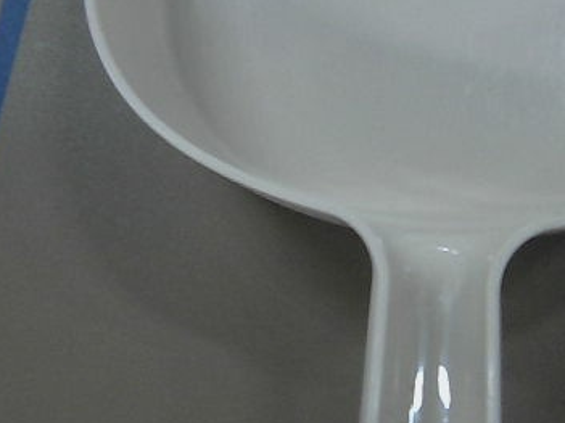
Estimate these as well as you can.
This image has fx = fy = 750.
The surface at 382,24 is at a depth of 25.8 centimetres.
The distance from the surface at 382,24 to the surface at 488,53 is 3.8 centimetres.
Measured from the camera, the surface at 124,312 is 25.0 centimetres away.
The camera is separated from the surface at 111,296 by 25.2 centimetres.
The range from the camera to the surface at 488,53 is 25.2 centimetres.
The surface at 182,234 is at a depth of 25.3 centimetres.
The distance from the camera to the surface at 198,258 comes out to 25.1 centimetres.
